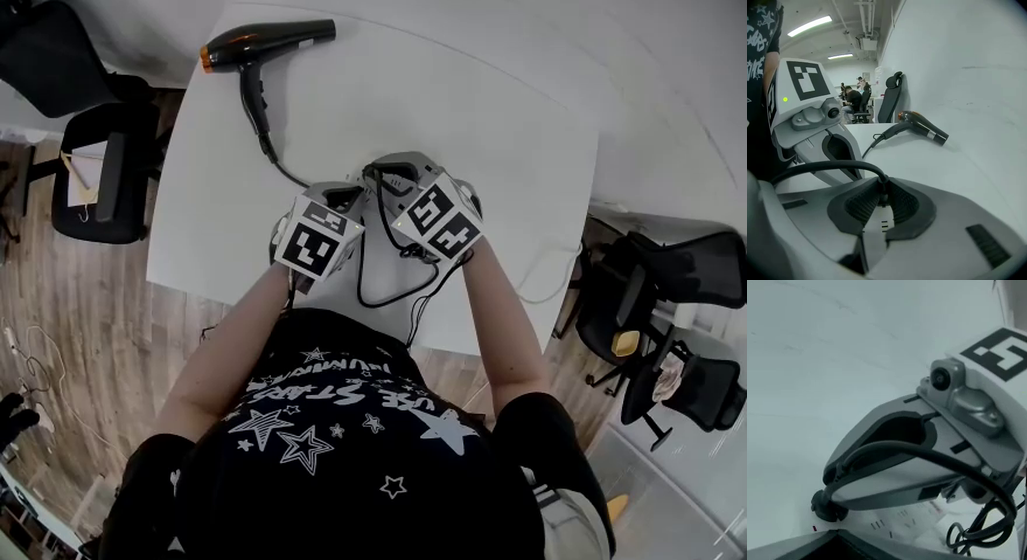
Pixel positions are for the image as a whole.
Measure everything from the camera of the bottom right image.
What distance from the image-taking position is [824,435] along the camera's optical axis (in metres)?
0.306

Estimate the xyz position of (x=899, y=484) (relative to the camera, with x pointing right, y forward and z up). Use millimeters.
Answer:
(9, 82, -37)

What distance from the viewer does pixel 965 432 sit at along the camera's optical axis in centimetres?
9.9

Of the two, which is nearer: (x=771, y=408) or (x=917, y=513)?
(x=917, y=513)

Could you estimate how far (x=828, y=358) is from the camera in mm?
358

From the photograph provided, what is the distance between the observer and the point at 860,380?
1.494 feet

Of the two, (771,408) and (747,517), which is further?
(771,408)

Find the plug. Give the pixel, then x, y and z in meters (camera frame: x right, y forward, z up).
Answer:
[826,508], at (-0.046, 0.095, -0.070)

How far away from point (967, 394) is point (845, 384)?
0.369 m

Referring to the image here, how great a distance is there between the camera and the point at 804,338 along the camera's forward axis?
29.7 centimetres

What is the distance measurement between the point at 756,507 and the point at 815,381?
33.1 cm

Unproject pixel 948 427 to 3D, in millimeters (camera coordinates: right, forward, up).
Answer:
(44, 108, -4)

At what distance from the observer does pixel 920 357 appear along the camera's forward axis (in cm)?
61.9

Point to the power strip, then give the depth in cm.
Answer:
(906, 525), 14.1 cm

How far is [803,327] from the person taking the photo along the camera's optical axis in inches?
11.28

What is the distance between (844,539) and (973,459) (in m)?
0.095

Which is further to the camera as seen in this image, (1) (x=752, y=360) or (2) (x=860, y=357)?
(2) (x=860, y=357)

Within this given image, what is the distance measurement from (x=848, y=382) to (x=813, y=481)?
32.9 centimetres

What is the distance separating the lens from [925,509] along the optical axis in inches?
7.24
